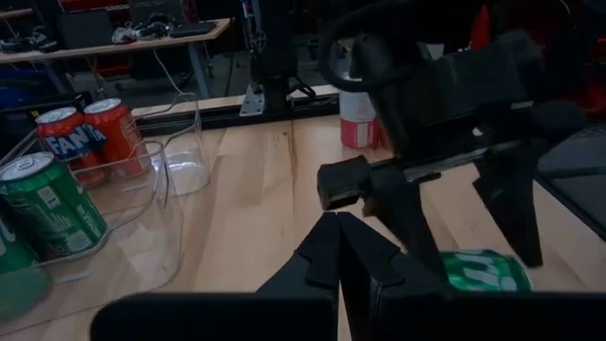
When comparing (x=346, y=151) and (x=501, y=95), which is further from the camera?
(x=346, y=151)

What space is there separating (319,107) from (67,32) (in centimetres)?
269.2

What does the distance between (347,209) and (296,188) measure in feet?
0.30

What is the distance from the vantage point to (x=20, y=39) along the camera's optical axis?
250.5 centimetres

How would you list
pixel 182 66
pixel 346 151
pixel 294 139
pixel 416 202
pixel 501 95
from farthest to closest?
pixel 182 66 → pixel 294 139 → pixel 346 151 → pixel 416 202 → pixel 501 95

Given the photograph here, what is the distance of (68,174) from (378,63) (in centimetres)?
37.0

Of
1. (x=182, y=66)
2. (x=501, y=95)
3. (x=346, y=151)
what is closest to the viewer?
(x=501, y=95)

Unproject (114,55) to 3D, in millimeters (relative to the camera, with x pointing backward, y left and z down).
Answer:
(-3139, 1974, -1229)

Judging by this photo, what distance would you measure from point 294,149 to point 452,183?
26.8 cm

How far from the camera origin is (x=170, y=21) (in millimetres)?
2525

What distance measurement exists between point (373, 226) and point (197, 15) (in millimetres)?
3496

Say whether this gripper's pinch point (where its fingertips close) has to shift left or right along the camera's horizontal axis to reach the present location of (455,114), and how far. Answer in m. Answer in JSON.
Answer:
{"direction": "right", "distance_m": 0.075}

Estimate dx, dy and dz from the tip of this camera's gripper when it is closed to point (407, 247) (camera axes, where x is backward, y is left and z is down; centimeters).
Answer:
(-9.0, -5.7, 2.9)

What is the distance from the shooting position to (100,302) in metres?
0.33

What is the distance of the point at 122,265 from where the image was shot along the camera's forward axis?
37.2 cm

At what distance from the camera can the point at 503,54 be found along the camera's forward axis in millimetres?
168

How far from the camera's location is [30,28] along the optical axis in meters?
2.96

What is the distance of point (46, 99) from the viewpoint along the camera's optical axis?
2.19 metres

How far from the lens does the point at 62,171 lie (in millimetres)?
353

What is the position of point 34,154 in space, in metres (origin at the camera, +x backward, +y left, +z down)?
(-0.359, 0.320, -0.023)

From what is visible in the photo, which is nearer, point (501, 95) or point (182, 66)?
point (501, 95)

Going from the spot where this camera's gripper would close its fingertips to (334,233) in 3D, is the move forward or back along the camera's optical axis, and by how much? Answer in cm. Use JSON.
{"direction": "back", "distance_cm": 2.4}

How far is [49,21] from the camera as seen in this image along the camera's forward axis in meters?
2.53

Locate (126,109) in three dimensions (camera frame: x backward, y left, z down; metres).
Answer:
(-0.497, 0.292, -0.106)

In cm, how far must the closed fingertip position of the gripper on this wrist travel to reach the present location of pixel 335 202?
10.0

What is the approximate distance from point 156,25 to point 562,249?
2800 mm

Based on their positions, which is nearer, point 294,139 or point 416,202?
point 416,202
